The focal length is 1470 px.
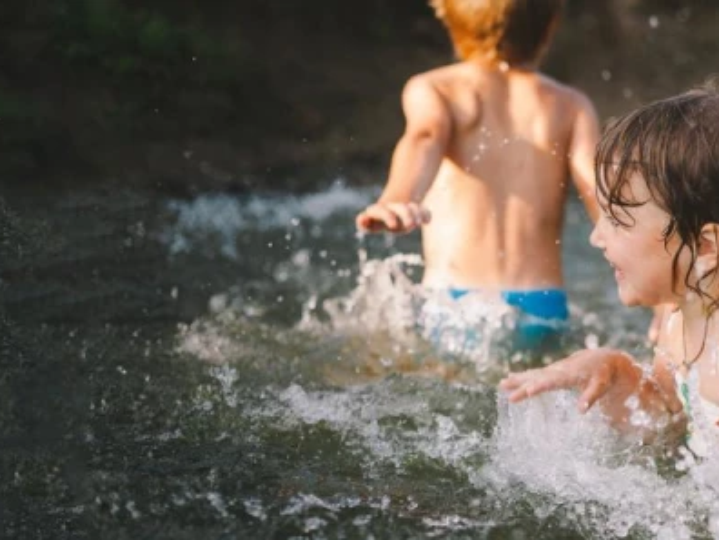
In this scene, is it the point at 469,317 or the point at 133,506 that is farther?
the point at 469,317

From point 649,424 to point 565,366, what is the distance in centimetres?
31

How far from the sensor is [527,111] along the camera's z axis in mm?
4017

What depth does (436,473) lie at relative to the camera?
302cm

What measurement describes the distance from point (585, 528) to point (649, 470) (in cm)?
36

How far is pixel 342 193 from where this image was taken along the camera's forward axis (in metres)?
6.13

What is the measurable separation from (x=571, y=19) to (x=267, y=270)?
12.6 ft

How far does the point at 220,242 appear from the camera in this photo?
529 cm

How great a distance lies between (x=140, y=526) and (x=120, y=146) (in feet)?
12.1

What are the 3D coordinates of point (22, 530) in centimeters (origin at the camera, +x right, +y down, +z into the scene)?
(-62, 48, 274)

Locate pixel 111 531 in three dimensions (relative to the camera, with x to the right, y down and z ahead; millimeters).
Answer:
(-455, 481, 2739)

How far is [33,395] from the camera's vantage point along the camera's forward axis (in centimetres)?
346

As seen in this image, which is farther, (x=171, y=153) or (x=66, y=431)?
(x=171, y=153)

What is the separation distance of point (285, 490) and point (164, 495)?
24cm

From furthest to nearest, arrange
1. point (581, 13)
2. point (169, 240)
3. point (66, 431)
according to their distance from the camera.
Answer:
point (581, 13) > point (169, 240) > point (66, 431)

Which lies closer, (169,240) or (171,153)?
(169,240)

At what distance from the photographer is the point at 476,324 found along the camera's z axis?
3.88 meters

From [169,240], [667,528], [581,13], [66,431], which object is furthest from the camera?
[581,13]

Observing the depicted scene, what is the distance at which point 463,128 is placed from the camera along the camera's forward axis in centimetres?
403

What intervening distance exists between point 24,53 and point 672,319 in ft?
12.7

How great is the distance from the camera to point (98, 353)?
12.5ft

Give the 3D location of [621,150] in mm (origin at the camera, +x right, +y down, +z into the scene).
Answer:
(504, -230, 2815)

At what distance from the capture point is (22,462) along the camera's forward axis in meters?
3.05
